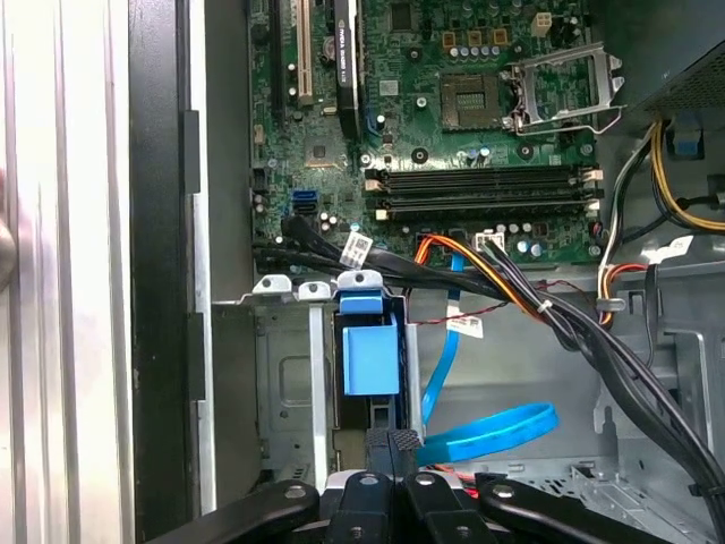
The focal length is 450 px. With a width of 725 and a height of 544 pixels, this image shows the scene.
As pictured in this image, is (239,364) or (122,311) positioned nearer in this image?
(239,364)

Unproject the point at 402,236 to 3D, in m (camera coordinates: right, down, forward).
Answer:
(0.030, -0.029, 0.314)

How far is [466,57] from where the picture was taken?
0.32 meters

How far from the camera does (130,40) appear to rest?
0.16m

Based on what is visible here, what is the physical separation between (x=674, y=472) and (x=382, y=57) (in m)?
0.33

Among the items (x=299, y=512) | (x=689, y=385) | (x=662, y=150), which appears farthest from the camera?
(x=662, y=150)

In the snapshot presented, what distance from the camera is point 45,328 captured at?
33.8cm

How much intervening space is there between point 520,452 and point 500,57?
285mm

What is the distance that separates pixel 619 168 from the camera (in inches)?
12.72

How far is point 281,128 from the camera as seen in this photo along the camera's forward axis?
1.051 ft

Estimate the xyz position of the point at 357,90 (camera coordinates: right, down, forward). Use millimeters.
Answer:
(-1, -107, 256)

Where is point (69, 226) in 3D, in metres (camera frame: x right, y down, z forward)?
(-0.224, -0.039, 0.343)

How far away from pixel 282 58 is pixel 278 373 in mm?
227

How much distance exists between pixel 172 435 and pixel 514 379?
0.25 m

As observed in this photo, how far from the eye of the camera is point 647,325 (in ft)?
0.80

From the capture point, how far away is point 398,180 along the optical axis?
309mm

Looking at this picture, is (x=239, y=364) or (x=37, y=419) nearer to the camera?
(x=239, y=364)

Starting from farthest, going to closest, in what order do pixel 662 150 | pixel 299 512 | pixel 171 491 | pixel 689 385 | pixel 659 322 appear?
pixel 662 150 → pixel 689 385 → pixel 659 322 → pixel 171 491 → pixel 299 512

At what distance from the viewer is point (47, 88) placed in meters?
0.35

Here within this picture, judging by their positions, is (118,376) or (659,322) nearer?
(659,322)

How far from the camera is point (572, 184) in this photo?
0.31 m

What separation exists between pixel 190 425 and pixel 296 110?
0.779ft

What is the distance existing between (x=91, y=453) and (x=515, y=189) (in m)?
0.36
